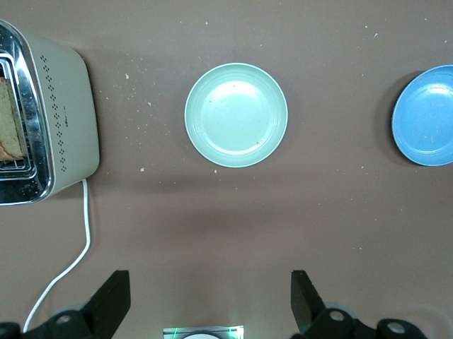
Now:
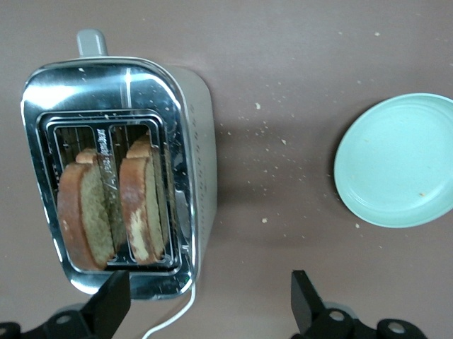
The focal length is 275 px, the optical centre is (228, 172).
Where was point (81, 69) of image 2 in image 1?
out of view
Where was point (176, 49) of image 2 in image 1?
[60, 32]
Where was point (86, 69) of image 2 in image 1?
out of view
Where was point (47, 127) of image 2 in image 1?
out of view
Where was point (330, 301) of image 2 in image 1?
[205, 239]
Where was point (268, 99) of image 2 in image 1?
[134, 70]
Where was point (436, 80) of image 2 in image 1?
[253, 57]
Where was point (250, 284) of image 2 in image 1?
[138, 228]
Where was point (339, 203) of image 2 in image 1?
[198, 152]
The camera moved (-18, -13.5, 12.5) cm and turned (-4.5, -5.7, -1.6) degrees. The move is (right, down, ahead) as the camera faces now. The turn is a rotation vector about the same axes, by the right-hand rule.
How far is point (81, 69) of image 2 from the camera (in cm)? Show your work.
In image 1: out of view, so can't triangulate
Depth ~ 22.5 cm
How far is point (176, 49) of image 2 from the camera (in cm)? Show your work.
In image 1: (60, 32)
Lens distortion: small
Without the rotation = (60, 32) rotated by (4.5, 5.7, 1.6) degrees = (93, 8)
Parallax in x = 93 - 176 = -83 px
Pixels from centre = 93 - 228 = -135 px
Depth = (focal length * move right - pixels from centre * move ahead) / parallax = (275 * (-18) - (-135) * 12.5) / (-83) = (-4950 - (-1687.5)) / (-83) = -3262.5 / (-83) = 39.3 cm
